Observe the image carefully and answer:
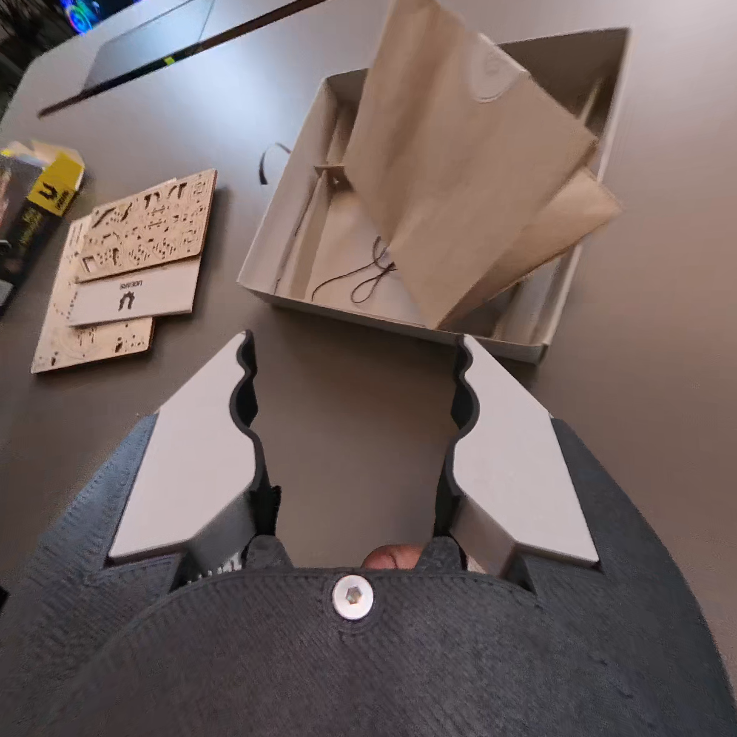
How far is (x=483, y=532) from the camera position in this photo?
0.067m

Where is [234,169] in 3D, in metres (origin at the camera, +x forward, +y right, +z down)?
(0.309, -0.125, -0.185)

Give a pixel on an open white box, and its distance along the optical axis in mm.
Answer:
[346,313], 196 mm

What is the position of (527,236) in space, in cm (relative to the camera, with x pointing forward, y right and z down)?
(14.9, 6.8, -5.7)

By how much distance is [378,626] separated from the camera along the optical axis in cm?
4.9

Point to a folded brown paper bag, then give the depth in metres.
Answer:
(454, 166), 0.153 metres

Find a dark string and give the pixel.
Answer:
[362,281]

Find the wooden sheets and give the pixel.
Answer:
[145,223]

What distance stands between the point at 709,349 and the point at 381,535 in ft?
0.567

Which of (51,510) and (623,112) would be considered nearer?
(623,112)

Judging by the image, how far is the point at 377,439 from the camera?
0.197 m

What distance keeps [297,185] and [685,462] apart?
27.0 cm

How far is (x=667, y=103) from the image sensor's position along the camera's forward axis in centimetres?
18.7

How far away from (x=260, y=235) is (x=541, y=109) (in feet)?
0.565

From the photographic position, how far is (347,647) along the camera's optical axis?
46 mm

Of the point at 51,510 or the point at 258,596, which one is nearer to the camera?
the point at 258,596

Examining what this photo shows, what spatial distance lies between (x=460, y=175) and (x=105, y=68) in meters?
0.658

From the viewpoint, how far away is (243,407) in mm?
102

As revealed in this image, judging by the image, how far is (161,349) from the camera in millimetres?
281

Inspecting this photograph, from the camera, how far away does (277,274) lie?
0.246m

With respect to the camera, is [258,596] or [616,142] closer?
[258,596]
